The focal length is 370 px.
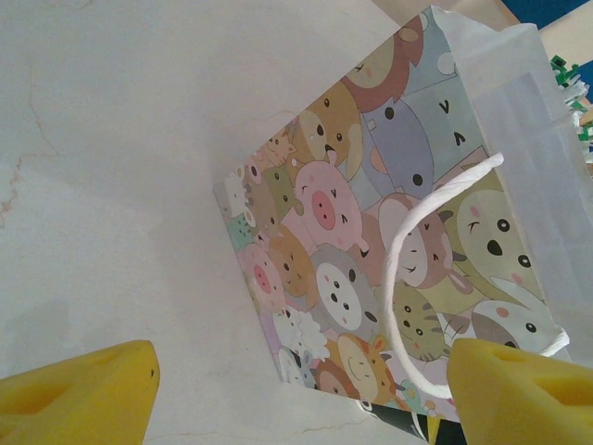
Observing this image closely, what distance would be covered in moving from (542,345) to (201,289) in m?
0.270

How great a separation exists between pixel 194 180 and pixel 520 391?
33.8 centimetres

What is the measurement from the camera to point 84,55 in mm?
328

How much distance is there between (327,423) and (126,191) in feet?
1.024

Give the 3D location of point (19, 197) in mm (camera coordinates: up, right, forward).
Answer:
(19, -215, 280)

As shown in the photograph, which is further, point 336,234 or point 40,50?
point 40,50

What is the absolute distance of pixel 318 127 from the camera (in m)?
0.230

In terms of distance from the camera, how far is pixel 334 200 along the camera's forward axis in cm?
24.1

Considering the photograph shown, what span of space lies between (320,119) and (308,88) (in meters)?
0.271

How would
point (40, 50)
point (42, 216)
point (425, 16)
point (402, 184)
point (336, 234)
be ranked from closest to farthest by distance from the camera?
1. point (425, 16)
2. point (402, 184)
3. point (336, 234)
4. point (42, 216)
5. point (40, 50)

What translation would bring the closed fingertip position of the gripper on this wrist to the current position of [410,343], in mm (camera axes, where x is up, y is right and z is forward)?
(-38, 67, 124)

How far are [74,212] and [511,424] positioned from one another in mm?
324

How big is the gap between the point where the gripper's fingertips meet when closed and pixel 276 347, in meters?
0.277

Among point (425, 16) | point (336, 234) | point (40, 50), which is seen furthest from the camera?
point (40, 50)

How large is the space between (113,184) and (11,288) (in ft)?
0.361

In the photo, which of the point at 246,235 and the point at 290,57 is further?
the point at 290,57

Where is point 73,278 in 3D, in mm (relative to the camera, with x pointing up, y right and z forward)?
(-45, -178, 288)

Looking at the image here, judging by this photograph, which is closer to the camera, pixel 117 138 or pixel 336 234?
pixel 336 234

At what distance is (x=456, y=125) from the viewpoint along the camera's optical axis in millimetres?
165

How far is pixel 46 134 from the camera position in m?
0.298

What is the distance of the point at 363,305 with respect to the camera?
0.242 m

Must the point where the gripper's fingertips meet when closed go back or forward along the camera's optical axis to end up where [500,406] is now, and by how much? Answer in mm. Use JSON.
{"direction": "back", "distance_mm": 23}

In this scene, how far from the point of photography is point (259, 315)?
0.366 m

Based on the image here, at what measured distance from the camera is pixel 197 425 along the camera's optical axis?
1.039 ft

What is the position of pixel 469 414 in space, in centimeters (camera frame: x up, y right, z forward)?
(-4.5, 4.0, 8.4)

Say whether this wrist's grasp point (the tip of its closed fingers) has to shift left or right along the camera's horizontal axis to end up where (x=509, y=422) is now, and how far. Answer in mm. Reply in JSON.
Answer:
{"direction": "right", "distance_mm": 39}

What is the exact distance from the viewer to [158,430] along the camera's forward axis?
0.299m
